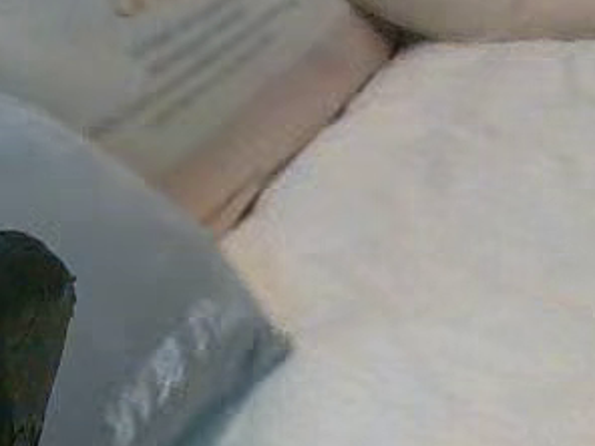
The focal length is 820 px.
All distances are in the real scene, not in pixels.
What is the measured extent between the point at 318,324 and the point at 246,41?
0.402 metres

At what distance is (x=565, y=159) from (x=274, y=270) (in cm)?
28.5

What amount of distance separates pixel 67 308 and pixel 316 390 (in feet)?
1.265

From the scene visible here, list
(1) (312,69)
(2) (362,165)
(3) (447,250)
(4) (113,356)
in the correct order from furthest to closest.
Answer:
(1) (312,69), (2) (362,165), (3) (447,250), (4) (113,356)

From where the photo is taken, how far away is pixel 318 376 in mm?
489

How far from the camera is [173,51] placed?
734 millimetres

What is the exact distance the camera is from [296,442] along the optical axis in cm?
43.6

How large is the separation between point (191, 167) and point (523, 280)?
1.049ft

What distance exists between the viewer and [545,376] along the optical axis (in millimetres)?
450

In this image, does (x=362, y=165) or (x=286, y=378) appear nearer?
(x=286, y=378)

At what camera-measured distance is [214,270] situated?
1.493ft

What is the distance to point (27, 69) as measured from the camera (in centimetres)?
57.2

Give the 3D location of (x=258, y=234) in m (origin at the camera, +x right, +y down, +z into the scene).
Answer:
(-0.035, 0.010, 0.699)

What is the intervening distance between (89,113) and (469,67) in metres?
0.551

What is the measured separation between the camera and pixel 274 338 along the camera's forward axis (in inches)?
19.62

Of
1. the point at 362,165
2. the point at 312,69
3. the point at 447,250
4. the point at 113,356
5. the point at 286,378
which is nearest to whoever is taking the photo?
the point at 113,356

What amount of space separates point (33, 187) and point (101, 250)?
4.5cm

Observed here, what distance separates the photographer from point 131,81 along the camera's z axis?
0.673 metres

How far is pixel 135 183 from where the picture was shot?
0.450 metres

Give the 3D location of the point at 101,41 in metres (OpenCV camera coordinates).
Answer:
(-0.158, -0.146, 0.646)

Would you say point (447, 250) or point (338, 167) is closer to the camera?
point (447, 250)

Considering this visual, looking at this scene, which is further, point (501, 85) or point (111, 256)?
point (501, 85)

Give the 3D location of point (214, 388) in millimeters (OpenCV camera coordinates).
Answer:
(-45, 89, 434)
